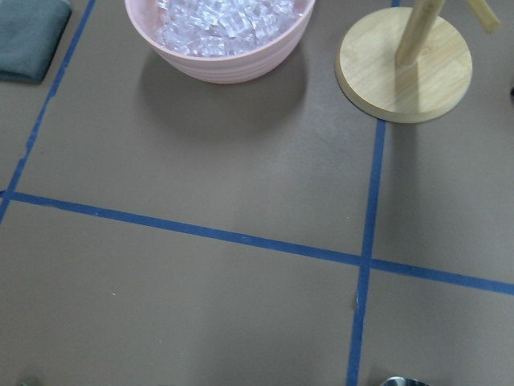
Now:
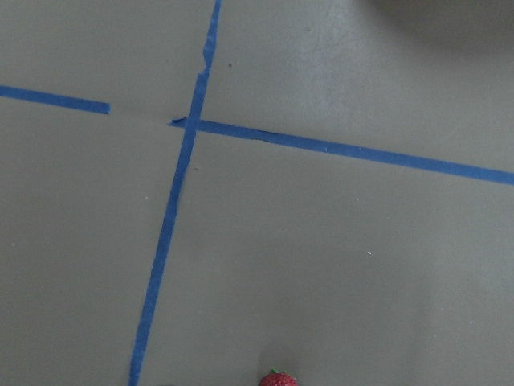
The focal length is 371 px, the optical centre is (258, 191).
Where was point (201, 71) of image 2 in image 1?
[22, 157]
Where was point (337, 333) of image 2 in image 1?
[79, 356]
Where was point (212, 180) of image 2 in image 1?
[13, 236]
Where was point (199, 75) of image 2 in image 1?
[20, 159]
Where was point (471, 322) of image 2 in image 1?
[182, 351]
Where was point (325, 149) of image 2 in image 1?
[97, 213]
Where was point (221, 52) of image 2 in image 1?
[38, 143]
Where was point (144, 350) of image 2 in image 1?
out of view
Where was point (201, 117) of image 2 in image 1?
[15, 190]
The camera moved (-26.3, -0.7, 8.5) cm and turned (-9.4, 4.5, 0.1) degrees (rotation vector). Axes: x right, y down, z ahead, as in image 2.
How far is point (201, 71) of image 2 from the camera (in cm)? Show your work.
Same point in image 1: (22, 157)
Lens distortion: small
Corrected for the turn = (22, 157) rotated by (9.4, -4.5, -0.1) degrees = (-29, 91)
Disparity in x = -29 − 201 = -230 px
Pixels from centre = -29 − 258 = -287 px
Depth = (focal length × move right − pixels from centre × move ahead) ÷ disparity = (371 × (-26.3) − (-287) × 8.5) ÷ (-230) = (-9757.3 − (-2439.5)) ÷ (-230) = -7317.8 ÷ (-230) = 31.8 cm
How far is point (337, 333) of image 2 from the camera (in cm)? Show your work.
Same point in image 1: (79, 356)
Lens distortion: small
Corrected for the turn = (79, 356) rotated by (9.4, -4.5, -0.1) degrees = (54, 293)
Disparity in x = 54 − 337 = -283 px
Pixels from centre = 54 − 258 = -204 px
Depth = (focal length × move right − pixels from centre × move ahead) ÷ disparity = (371 × (-26.3) − (-204) × 8.5) ÷ (-283) = (-9757.3 − (-1734)) ÷ (-283) = -8023.3 ÷ (-283) = 28.4 cm
